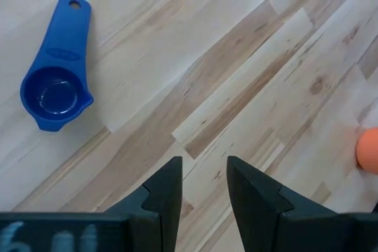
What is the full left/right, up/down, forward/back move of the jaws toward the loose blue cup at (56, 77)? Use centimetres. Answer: Left: 13.4 cm, up: 2.8 cm and forward: 12.0 cm
